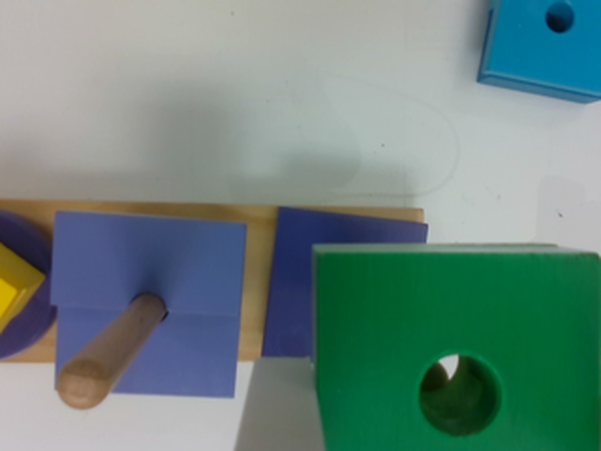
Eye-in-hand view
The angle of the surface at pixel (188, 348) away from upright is 81 deg.
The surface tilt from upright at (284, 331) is 85 deg.
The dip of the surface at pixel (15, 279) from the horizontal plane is 82 deg.
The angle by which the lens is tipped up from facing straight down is 5 deg.
